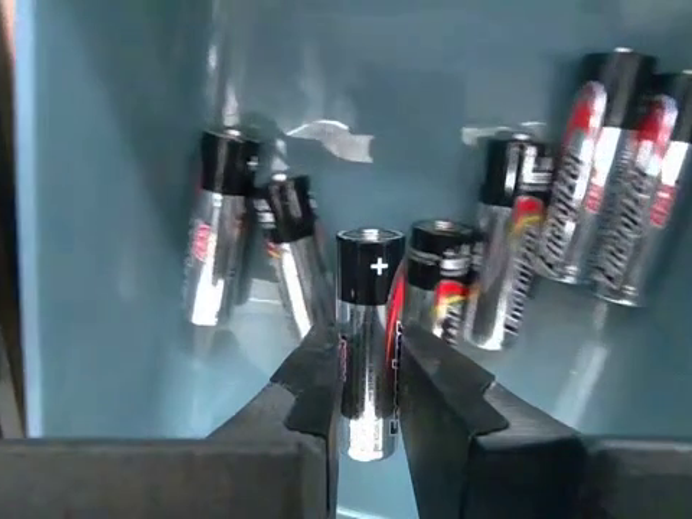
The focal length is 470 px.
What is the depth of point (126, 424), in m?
0.120
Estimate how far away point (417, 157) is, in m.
0.114
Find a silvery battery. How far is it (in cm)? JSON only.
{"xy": [594, 153], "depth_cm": 9.8}
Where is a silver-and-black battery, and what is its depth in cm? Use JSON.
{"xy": [671, 137], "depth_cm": 9.3}
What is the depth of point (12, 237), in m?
0.126
